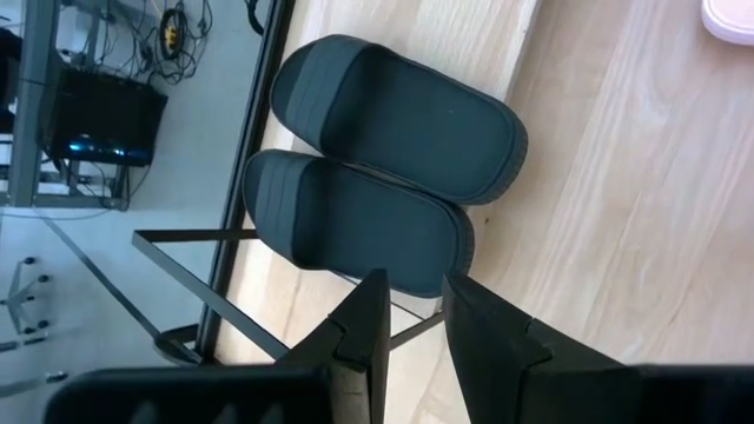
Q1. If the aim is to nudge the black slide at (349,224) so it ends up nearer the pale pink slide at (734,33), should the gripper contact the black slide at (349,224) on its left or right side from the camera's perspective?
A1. left

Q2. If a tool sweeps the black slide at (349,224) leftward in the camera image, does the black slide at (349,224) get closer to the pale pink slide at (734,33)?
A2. no

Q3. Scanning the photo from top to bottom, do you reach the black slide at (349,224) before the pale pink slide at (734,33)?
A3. no

